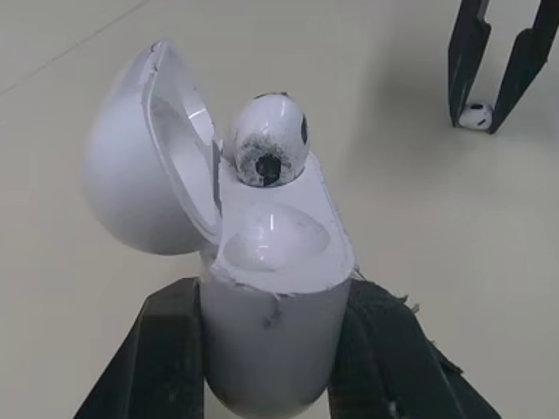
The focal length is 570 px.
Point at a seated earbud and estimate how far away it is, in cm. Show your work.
Location: (268, 140)
Edge pixels: (266, 95), (266, 186)
Size in the image = 186 - 95 = 91 px
True size ~ 1.4 cm
Depth = focal length * true size / size in the image = 570 * 1.4 / 91 = 8.8 cm
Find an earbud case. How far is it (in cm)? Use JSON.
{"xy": [252, 258], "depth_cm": 7.3}
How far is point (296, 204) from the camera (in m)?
0.080
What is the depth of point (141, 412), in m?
0.064
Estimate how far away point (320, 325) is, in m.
0.073
